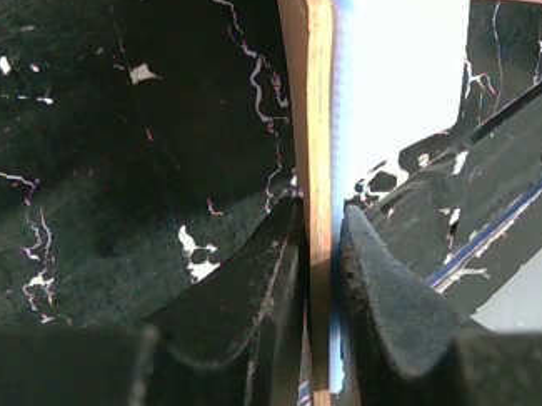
[INFO] d(the surface at x=24, y=214, the surface at x=299, y=311): 80 mm
[INFO] the surface at x=47, y=104 camera range: 158 mm
[INFO] the surface at x=299, y=311 depth estimate: 126 mm
[INFO] the surface at x=321, y=127 camera depth: 110 mm
[INFO] the surface at x=486, y=94 z-depth: 282 mm
